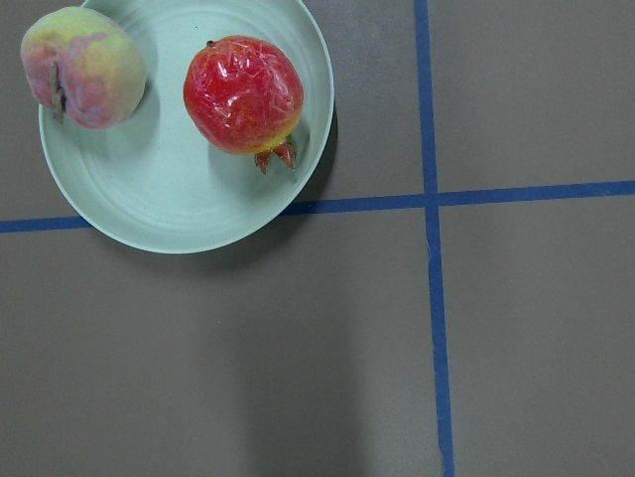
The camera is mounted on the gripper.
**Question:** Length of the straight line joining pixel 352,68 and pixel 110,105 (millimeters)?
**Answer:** 182

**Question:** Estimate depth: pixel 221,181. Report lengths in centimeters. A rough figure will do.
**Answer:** 36

